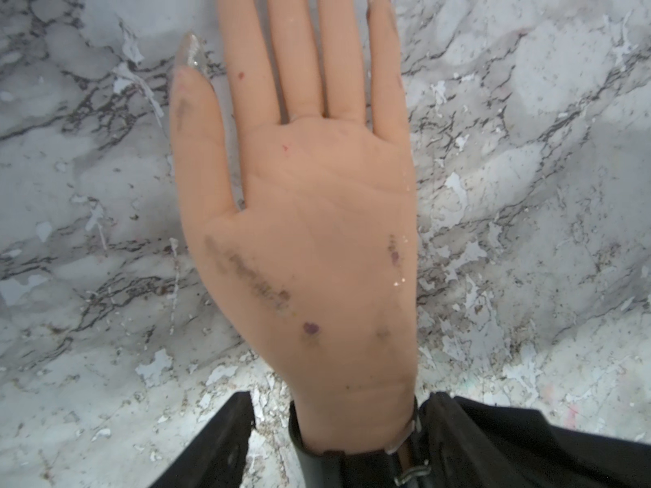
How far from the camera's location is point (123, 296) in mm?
121

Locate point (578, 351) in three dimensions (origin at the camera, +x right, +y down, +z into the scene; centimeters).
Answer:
(15.5, 6.2, 16.1)

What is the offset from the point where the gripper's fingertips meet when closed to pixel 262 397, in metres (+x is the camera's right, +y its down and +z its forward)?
(-0.034, 0.018, 0.038)

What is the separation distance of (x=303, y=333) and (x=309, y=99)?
0.079 meters

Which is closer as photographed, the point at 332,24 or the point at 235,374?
the point at 332,24

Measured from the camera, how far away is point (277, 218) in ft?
0.304

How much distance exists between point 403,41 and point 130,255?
0.155m

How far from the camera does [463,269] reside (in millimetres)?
145

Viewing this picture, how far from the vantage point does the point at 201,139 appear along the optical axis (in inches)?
3.63

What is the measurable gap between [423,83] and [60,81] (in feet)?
0.512

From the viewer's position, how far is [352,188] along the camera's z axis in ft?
0.316

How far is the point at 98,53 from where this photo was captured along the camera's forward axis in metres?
0.114

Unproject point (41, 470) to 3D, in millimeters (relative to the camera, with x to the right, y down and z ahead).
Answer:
(-122, 91, 119)

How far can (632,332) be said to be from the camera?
0.546ft

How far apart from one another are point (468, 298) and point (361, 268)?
87mm

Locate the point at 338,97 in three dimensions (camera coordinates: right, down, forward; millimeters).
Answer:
(5, -51, 104)

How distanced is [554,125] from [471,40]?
0.064 metres

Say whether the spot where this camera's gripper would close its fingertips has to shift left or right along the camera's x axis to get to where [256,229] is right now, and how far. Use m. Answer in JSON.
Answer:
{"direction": "left", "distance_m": 0.026}

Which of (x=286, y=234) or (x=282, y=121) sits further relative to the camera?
(x=282, y=121)

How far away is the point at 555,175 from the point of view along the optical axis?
0.151 m

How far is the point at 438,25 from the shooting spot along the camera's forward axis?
0.135 metres

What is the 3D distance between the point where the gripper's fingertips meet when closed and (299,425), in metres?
0.020

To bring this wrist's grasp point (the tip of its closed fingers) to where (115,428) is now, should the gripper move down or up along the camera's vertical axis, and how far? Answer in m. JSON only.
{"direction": "down", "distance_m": 0.024}

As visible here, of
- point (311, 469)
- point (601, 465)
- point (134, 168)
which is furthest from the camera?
point (134, 168)

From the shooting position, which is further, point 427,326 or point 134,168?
point 427,326

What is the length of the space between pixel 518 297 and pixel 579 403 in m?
0.082

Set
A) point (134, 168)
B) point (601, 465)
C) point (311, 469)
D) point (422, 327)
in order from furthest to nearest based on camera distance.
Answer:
point (422, 327), point (134, 168), point (311, 469), point (601, 465)
